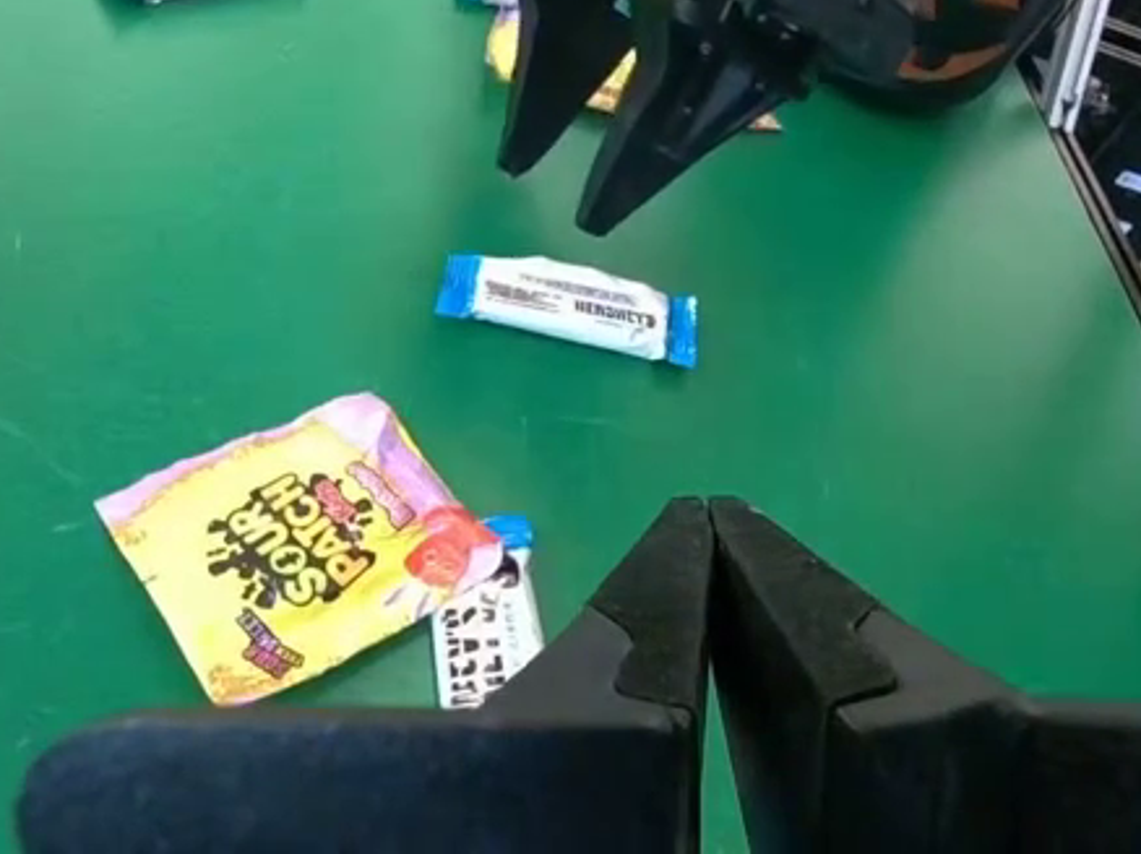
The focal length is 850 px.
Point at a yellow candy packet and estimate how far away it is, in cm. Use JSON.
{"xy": [298, 540], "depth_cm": 22.1}
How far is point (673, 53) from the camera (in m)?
0.238
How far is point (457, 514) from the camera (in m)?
0.241
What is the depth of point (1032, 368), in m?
0.379
